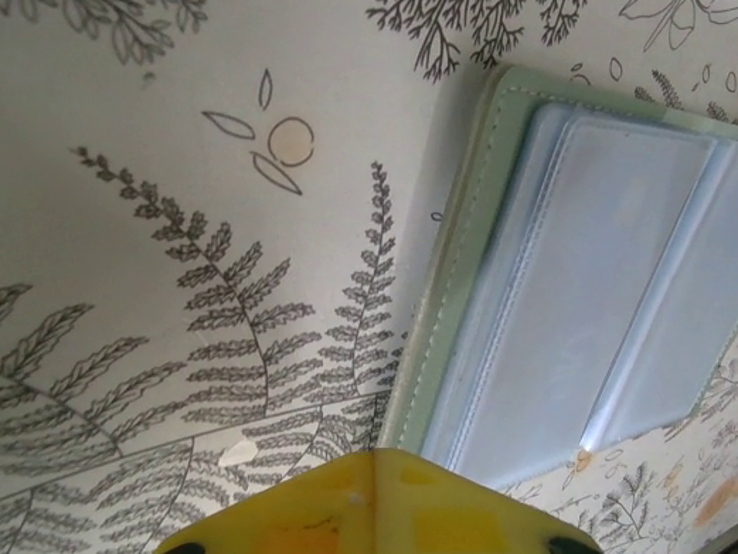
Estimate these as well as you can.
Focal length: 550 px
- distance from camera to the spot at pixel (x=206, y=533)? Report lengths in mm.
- around 66mm
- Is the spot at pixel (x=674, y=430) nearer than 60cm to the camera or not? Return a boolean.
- true
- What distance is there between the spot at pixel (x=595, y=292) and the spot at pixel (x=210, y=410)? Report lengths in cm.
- around 8.9cm
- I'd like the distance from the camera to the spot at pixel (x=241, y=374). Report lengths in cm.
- around 9.4cm
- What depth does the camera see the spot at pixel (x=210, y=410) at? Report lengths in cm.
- around 9.4cm
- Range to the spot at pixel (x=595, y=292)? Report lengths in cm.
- around 12.8cm
